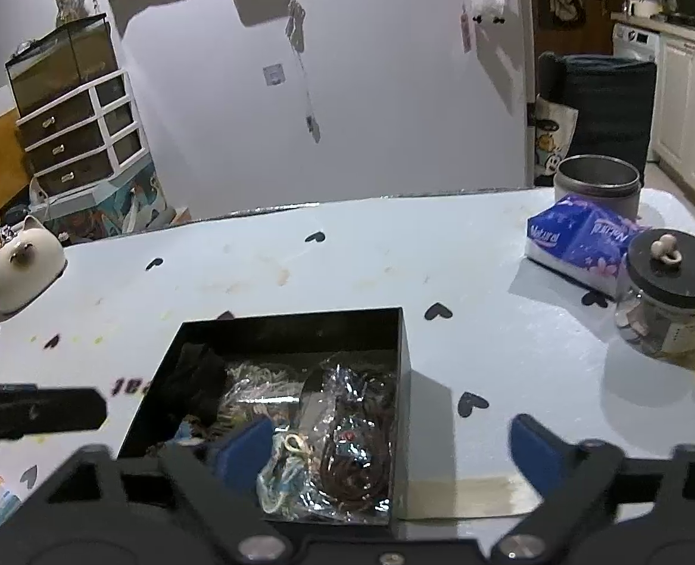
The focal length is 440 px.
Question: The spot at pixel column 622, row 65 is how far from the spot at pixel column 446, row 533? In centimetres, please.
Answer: 127.8 cm

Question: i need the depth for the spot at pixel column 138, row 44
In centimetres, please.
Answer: 109.3 cm

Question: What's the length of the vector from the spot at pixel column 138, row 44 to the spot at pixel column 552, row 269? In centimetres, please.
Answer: 129.1 cm

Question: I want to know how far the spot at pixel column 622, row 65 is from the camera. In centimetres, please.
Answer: 96.8 cm

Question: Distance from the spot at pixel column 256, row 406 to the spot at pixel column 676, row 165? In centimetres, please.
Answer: 252.7 cm

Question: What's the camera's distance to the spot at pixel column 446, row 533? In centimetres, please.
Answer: 25.1 cm

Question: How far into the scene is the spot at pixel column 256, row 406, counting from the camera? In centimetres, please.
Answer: 32.9 cm

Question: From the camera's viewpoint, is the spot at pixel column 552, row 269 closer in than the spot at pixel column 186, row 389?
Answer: no

